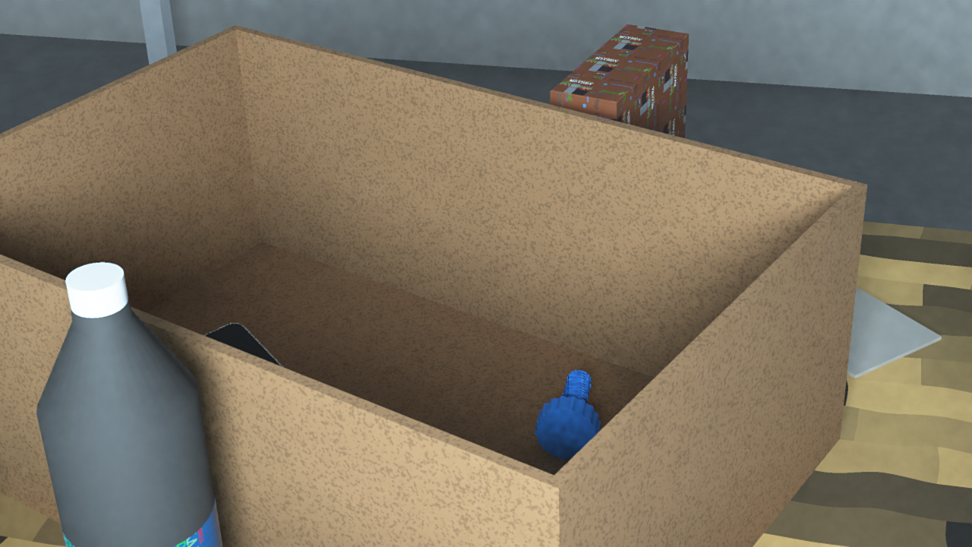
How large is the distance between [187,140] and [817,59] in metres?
2.426

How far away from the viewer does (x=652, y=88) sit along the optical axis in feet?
4.130

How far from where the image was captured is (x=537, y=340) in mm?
1299

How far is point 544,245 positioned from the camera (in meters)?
1.252

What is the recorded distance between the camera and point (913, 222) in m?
2.970

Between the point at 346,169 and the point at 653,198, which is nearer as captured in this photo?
the point at 653,198

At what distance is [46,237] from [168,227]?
13.8 cm

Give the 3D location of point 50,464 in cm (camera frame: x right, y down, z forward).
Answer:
(-23.9, 10.5, 83.3)

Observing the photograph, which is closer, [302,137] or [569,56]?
[302,137]

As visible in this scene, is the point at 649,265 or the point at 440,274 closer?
the point at 649,265

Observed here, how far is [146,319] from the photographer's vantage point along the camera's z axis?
0.937 m

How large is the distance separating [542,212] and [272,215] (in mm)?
319

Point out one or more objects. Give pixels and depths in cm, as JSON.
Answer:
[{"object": "bottle", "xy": [124, 428], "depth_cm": 80.5}]

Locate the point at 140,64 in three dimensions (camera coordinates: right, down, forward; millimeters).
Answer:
(-864, -522, 3792)

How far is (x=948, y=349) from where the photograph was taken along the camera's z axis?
50.14 inches

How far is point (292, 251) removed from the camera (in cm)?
144.4

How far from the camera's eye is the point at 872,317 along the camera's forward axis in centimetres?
131.3

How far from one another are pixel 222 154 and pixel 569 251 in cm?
35.3
